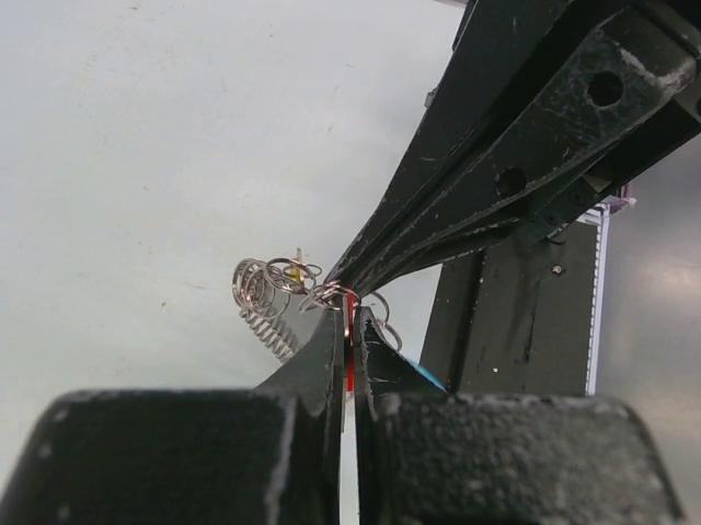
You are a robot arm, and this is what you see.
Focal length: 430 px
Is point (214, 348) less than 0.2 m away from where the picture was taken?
No.
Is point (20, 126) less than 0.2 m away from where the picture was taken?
No.
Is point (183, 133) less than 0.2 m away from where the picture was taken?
No.
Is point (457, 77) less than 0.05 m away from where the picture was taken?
No.
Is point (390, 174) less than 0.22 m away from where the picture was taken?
No.
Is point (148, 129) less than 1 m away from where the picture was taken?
Yes.
